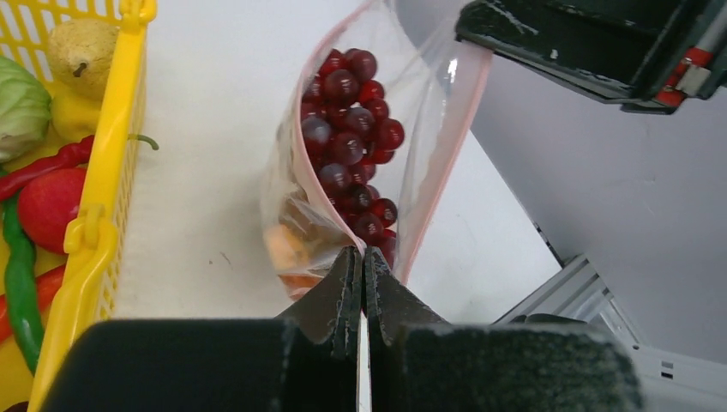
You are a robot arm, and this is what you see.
With 9 centimetres more along my pointing direction, would I still be short of the red chili at (71, 156)? Return a boolean.
Answer:
True
For alignment with the green cabbage, what lateral step should the arm take (centimeters)? Number only. Count right as positive.
Answer:
-31.3
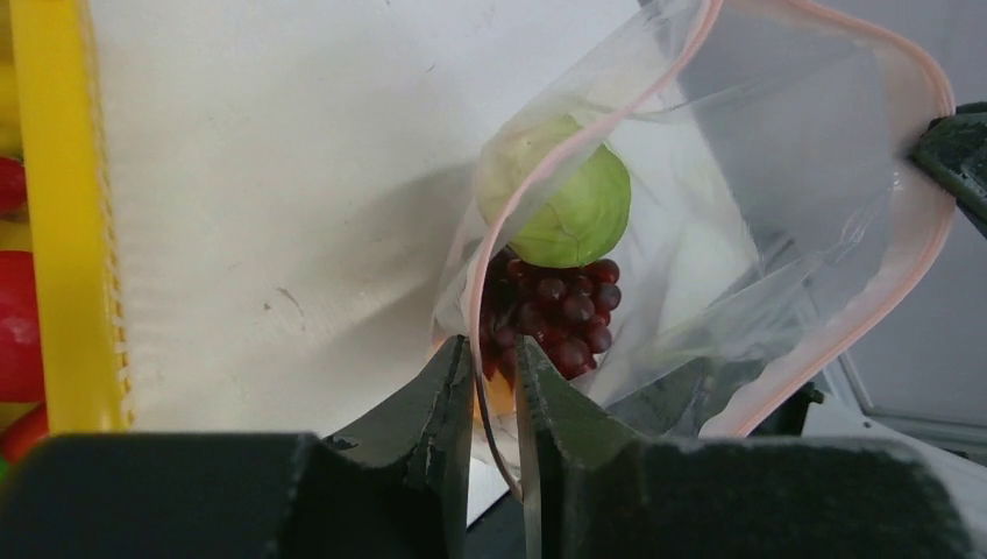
With 10 centimetres more along my pointing direction, would I still be short of the red tomato at (26, 358)? Return a boolean.
Answer:
False
For alignment with the red tomato at (26, 358), what lateral step should the arm take (centimeters)? Number only. Positive means right.
Answer:
-23.2
